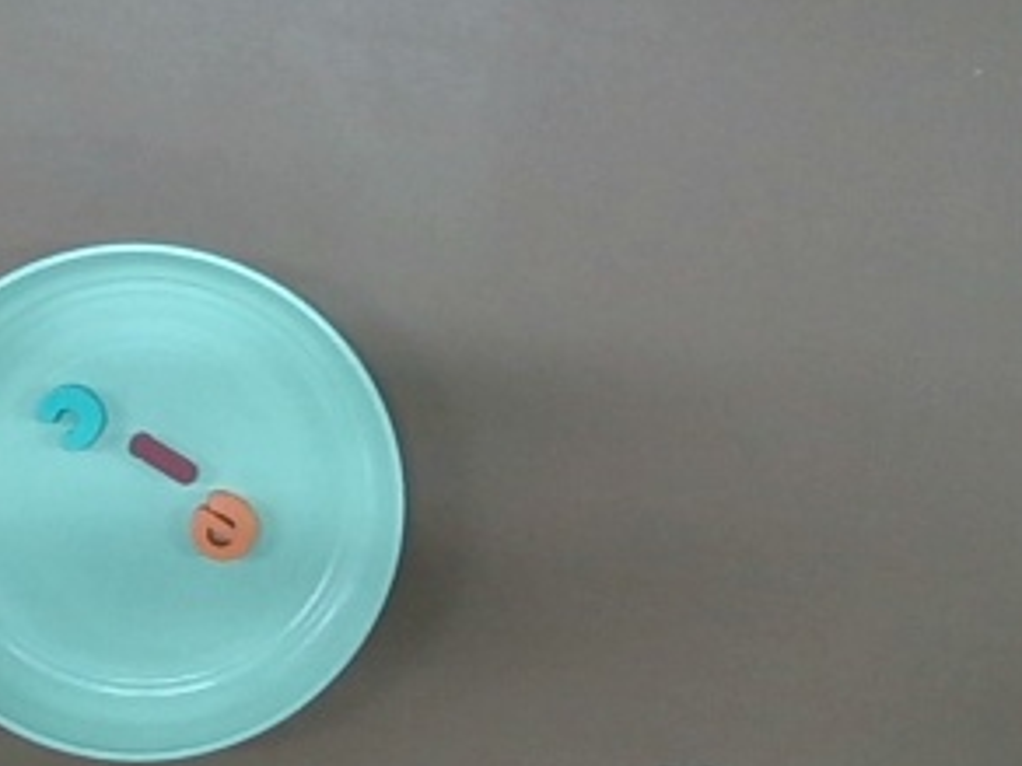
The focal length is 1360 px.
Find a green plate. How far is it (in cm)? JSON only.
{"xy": [47, 578], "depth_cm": 52.6}
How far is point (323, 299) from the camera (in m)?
0.526
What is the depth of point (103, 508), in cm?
52.4
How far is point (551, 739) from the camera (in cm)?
54.9
